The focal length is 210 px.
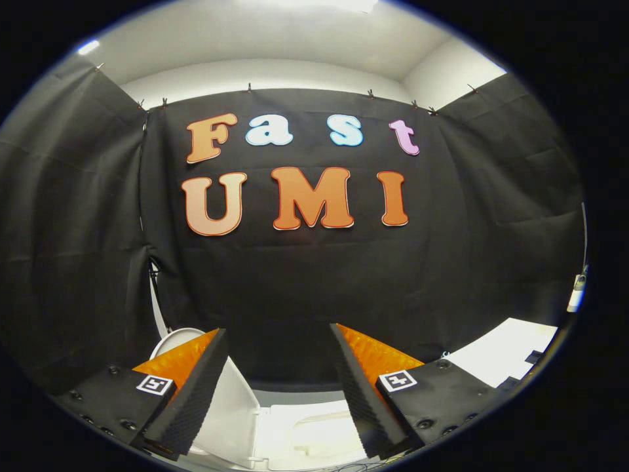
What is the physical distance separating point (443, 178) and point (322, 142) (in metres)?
0.826

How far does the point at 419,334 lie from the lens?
44.41 inches

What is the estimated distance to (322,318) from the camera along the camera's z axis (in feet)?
3.450

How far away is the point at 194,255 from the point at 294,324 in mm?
669

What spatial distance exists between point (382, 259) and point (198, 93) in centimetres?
169.1

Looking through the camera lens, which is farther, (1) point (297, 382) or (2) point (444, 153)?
(2) point (444, 153)

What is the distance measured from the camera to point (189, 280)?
3.221 feet

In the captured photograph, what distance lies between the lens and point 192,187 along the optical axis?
0.955 meters

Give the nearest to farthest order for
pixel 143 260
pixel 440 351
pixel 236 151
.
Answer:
1. pixel 143 260
2. pixel 236 151
3. pixel 440 351

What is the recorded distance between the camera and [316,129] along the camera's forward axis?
109.3 cm

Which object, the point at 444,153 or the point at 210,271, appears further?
the point at 444,153

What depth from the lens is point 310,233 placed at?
1038 millimetres

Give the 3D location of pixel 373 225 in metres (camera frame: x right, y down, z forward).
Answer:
(0.308, -0.066, 1.096)

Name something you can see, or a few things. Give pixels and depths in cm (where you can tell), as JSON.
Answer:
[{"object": "white toilet", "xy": [312, 429]}, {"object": "thin white tube", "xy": [155, 304], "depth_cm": 87.5}]

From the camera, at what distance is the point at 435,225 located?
45.53 inches

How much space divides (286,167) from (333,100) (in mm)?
694

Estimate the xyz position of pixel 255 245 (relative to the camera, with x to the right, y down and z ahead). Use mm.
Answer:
(-280, 51, 1000)

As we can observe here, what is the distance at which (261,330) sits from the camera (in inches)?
40.33
